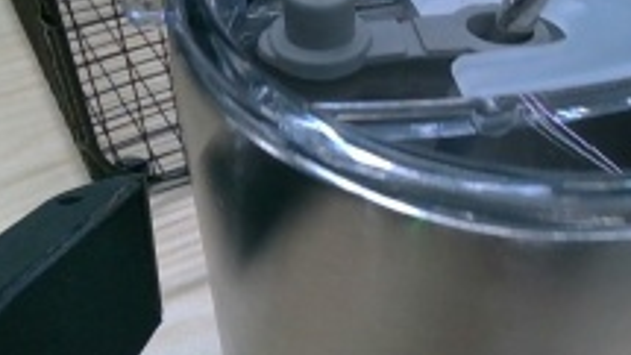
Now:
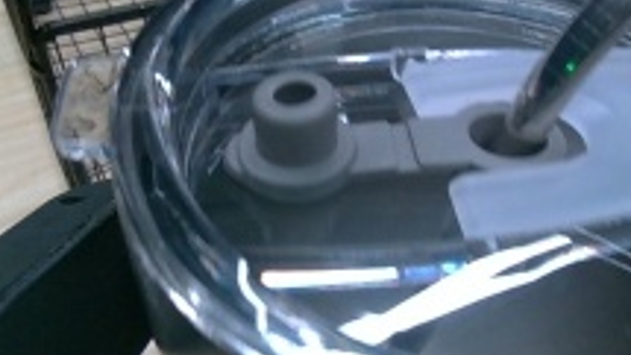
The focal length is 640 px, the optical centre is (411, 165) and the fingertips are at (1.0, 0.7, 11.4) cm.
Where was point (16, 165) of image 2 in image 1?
[20, 128]
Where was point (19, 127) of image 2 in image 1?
[20, 93]
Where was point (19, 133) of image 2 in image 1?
[20, 98]
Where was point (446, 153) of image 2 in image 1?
[448, 41]
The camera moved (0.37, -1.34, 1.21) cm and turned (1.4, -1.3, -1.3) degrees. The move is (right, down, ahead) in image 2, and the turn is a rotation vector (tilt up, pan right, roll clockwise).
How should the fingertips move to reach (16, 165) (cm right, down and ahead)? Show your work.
Same point in image 1: (20, 128)
Lens distortion: small
Without the rotation = (20, 128) rotated by (-1.4, 1.3, 1.3) degrees = (41, 135)
Parallax in y = 135 - 165 = -30 px
Pixels from centre = 135 - 165 = -30 px
Depth = (focal length × move down - pixels from centre × move ahead) / parallax = (640 × (-1.34) - (-30) × 1.21) / (-30) = (-857.6 - (-36.3)) / (-30) = -821.3 / (-30) = 27.4 cm
Right of the camera ≈ -17.1 cm
Down from the camera ≈ 0.0 cm
Offset = (right, down, depth) - fingertips = (-17.1, 0.0, 27.4) - (1.0, 0.7, 11.4) = (-18.1, -0.7, 16.0) cm
Between the fingers? no
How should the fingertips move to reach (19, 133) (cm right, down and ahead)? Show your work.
Same point in image 1: (20, 98)
Lens distortion: small
Without the rotation = (20, 98) rotated by (-1.4, 1.3, 1.3) degrees = (42, 106)
Parallax in y = 106 - 133 = -27 px
Pixels from centre = 106 - 165 = -59 px
Depth = (focal length × move down - pixels from centre × move ahead) / parallax = (640 × (-1.34) - (-59) × 1.21) / (-27) = (-857.6 - (-71.39)) / (-27) = -786.21 / (-27) = 29.1 cm
Right of the camera ≈ -18.0 cm
Down from the camera ≈ -1.5 cm
Offset = (right, down, depth) - fingertips = (-18.0, -1.5, 29.1) - (1.0, 0.7, 11.4) = (-19.0, -2.2, 17.7) cm
Between the fingers? no
